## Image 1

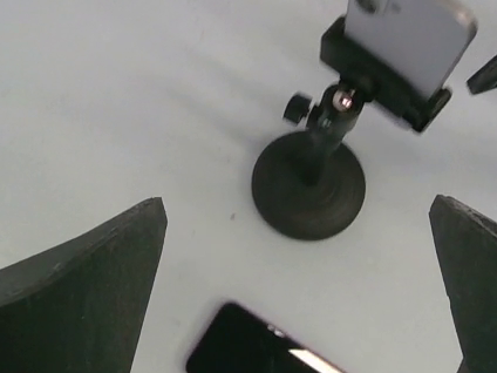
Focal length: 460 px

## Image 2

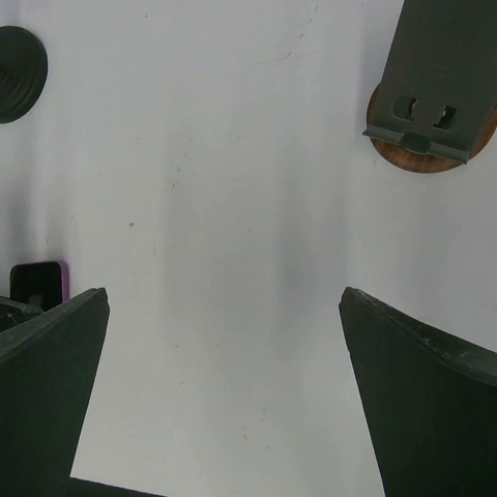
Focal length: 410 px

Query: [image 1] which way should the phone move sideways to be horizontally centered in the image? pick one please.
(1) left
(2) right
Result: 1
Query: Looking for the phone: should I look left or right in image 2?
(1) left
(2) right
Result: 1
